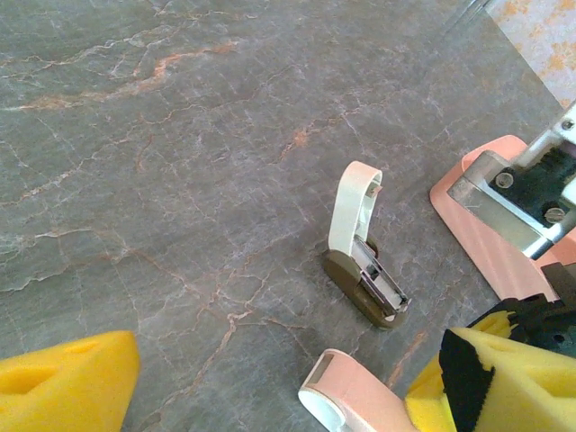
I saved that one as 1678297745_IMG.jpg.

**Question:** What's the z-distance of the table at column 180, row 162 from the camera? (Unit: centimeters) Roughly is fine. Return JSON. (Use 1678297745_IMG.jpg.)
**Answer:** {"answer_cm": 22}

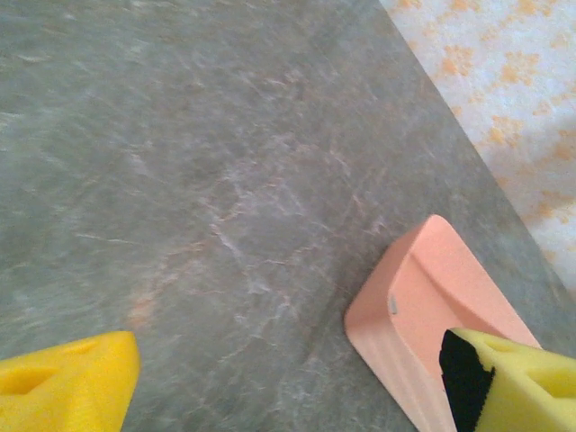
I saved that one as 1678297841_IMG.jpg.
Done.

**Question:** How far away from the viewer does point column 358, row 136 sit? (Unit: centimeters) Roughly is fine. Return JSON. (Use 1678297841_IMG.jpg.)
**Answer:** {"answer_cm": 35}

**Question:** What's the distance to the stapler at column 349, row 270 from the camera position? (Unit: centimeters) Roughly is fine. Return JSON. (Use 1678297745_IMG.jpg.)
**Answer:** {"answer_cm": 21}

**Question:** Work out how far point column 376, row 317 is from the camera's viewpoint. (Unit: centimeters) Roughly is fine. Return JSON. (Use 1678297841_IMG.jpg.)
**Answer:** {"answer_cm": 20}

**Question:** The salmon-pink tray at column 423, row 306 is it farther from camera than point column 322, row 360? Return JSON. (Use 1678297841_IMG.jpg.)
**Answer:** {"answer": true}

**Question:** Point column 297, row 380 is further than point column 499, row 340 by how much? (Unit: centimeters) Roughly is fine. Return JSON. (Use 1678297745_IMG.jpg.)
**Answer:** {"answer_cm": 11}

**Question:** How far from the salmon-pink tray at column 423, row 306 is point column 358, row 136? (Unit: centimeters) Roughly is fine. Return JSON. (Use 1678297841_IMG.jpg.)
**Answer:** {"answer_cm": 17}

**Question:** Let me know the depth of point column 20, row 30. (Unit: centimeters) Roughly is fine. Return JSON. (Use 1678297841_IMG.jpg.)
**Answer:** {"answer_cm": 18}

